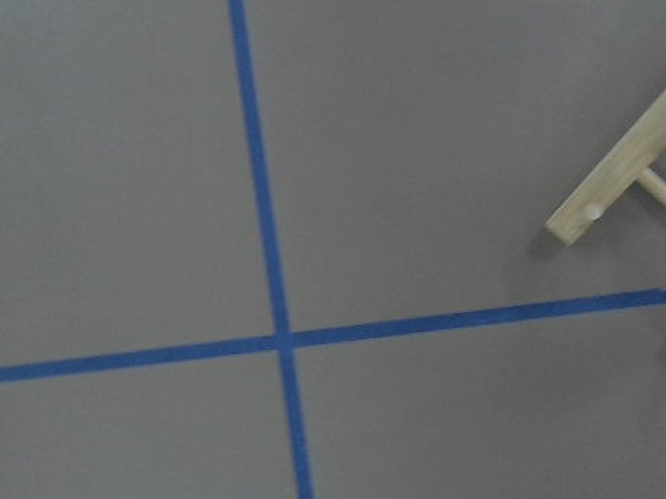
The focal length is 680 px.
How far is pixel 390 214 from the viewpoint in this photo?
16.75 inches

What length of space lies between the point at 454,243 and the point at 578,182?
86 mm

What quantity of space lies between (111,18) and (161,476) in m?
0.293

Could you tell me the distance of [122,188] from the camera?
0.445 meters

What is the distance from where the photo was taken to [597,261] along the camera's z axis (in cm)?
41.0

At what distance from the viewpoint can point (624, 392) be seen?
0.405 meters

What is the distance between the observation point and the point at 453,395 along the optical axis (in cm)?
41.6

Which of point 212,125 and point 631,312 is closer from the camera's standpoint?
point 631,312

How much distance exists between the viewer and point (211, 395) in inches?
17.00

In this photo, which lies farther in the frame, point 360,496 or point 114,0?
point 114,0

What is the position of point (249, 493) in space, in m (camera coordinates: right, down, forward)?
(-0.052, 0.153, 0.426)

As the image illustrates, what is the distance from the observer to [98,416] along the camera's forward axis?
439 millimetres

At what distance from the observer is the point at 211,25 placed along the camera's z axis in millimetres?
444

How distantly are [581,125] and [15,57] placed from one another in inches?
14.32

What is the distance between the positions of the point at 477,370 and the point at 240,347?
14.9 centimetres

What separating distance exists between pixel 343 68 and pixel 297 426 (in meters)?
0.227

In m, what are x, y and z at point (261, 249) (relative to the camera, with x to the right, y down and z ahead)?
(-0.045, 0.000, 0.433)

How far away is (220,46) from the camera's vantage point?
0.442m

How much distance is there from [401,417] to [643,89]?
252 mm

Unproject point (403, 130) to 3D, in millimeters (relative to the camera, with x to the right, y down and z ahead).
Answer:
(44, -74, 427)
